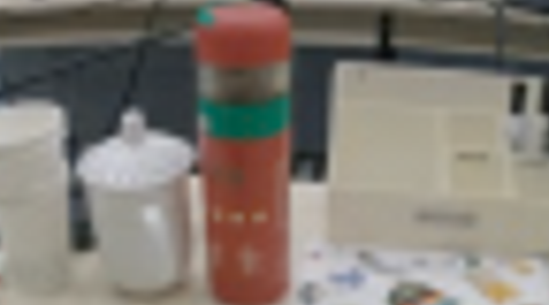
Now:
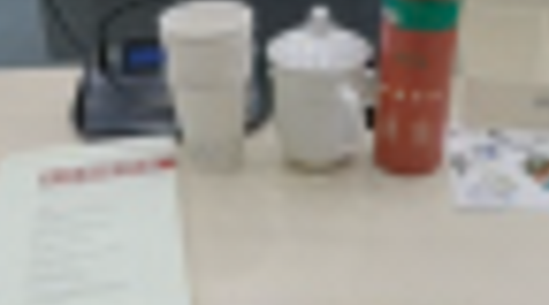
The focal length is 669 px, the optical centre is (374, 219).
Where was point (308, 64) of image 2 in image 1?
[111, 179]
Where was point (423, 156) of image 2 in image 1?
[257, 286]
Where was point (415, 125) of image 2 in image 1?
[242, 252]
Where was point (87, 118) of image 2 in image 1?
out of view
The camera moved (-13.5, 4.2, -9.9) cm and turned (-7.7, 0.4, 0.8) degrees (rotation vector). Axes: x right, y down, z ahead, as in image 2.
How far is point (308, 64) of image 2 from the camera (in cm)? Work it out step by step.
Same point in image 1: (111, 179)
Lens distortion: too large to triangulate
Estimated depth ≈ 54.3 cm
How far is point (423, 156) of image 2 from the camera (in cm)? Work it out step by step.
Same point in image 1: (257, 286)
Lens distortion: small
With the camera's turn undone = (257, 286) rotated by (7.7, -0.4, -0.8) degrees = (253, 198)
Shift in x = 253 - 423 = -170 px
Pixels from centre = 253 - 374 = -121 px
Depth = (focal length · move right - pixels from centre · move ahead) / shift = (669 · (-13.5) - (-121) · (-9.9)) / (-170) = (-9031.5 - 1197.9) / (-170) = -10229.4 / (-170) = 60.2 cm
